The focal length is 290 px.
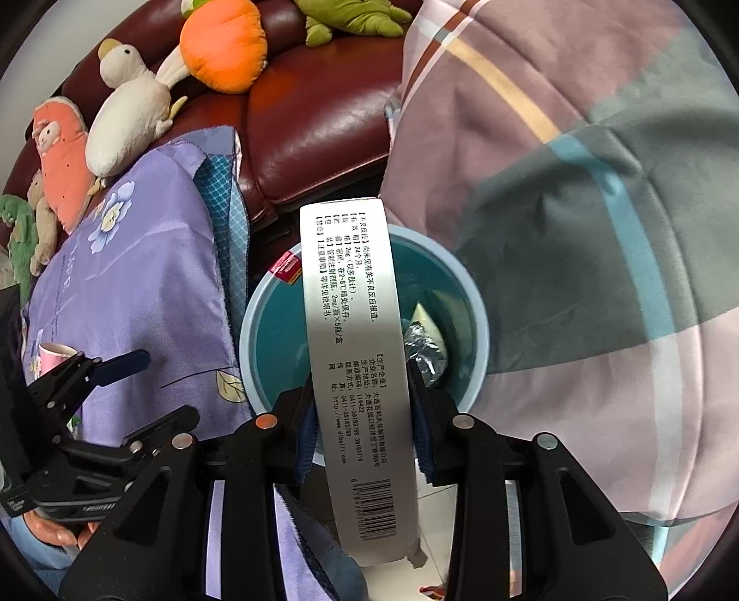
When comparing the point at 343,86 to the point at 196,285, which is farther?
the point at 343,86

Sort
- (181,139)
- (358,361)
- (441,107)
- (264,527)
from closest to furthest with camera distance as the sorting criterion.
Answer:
(264,527), (358,361), (441,107), (181,139)

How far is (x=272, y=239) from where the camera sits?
1.804 ft

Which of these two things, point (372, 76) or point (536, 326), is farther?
point (372, 76)

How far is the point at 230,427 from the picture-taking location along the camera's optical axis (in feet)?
0.781

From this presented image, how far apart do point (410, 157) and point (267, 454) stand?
0.269 meters

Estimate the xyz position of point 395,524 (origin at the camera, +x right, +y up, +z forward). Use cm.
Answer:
(1.3, -9.4, 9.0)

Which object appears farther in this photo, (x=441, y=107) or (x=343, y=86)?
(x=343, y=86)

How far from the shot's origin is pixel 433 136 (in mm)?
226

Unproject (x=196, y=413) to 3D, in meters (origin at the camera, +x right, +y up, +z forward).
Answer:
(-0.103, -0.070, 0.141)

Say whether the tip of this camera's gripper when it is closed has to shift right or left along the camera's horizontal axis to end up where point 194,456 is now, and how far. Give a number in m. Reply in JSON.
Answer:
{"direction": "left", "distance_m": 0.047}

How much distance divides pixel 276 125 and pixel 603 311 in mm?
513

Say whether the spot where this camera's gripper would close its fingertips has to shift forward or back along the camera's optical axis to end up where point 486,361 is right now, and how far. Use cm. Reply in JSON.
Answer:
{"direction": "forward", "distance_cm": 8.4}

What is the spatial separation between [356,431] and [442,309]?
0.236m

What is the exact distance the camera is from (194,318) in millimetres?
259

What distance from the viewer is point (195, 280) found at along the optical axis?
0.274 metres

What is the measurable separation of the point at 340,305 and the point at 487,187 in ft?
0.462

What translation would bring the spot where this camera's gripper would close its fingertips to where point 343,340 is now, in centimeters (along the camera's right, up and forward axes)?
(-0.8, 2.2, -3.0)

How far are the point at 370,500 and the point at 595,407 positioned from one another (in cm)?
12.0

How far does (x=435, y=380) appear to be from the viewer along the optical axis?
1.118 feet

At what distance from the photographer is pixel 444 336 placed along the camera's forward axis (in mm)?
342

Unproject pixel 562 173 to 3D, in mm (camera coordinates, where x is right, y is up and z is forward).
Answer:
(112, 71, 121)

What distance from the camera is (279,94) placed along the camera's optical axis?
452 mm

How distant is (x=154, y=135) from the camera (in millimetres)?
456

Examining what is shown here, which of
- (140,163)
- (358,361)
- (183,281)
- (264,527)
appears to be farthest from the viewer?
(140,163)

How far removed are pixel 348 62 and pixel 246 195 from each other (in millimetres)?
347

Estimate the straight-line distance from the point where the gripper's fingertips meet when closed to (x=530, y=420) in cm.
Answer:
11.9
